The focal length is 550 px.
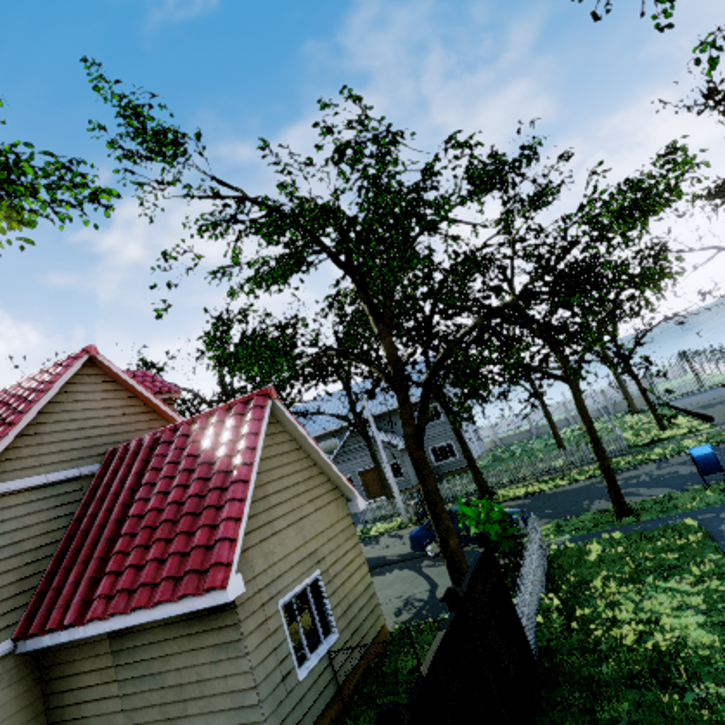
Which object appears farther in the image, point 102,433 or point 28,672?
point 102,433

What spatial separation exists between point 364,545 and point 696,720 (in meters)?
22.4

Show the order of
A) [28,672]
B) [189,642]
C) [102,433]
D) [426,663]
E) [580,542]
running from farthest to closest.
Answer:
[580,542], [102,433], [28,672], [189,642], [426,663]

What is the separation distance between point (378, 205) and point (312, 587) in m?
8.48

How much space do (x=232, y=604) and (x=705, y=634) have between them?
822 centimetres

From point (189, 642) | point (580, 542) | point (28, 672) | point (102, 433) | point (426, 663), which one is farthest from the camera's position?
point (580, 542)

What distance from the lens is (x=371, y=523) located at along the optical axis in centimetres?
3602

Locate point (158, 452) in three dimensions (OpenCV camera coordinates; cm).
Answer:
(-502, 214, 1340)

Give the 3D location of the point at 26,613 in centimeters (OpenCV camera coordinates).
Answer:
(-689, 506, 1138)

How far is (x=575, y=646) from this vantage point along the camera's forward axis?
1174 cm

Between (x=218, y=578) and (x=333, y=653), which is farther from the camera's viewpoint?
(x=333, y=653)

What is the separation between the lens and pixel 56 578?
11741mm

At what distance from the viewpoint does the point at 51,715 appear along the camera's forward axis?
11.4 metres

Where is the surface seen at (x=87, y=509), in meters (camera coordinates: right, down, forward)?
(-6.68, 3.50, 13.28)

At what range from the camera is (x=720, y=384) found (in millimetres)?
49686

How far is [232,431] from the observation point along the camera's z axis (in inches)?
494

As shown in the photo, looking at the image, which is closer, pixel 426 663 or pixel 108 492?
pixel 426 663

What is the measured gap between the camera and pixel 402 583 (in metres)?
20.4

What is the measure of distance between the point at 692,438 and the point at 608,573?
17690mm

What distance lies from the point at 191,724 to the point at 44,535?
5231 millimetres

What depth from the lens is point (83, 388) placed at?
14.7 metres

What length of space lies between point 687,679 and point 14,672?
1187 cm

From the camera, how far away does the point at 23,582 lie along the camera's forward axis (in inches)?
460
